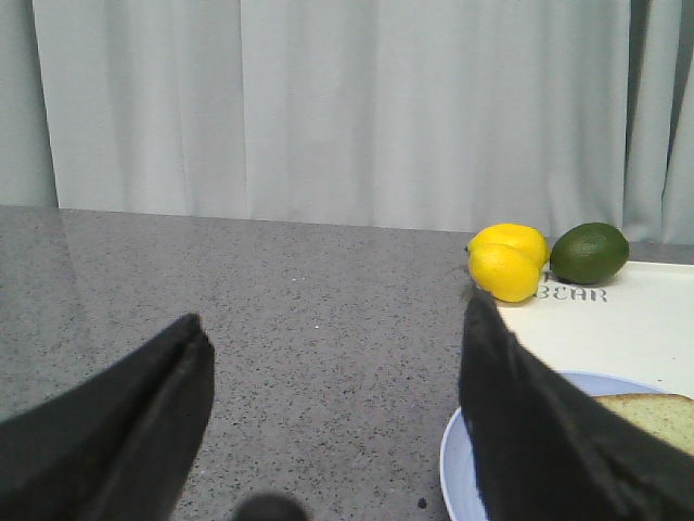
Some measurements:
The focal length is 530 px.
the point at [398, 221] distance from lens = 76.0cm
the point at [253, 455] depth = 36.7cm
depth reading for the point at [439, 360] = 47.1cm
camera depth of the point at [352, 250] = 68.7cm
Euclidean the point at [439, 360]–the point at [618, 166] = 39.8cm
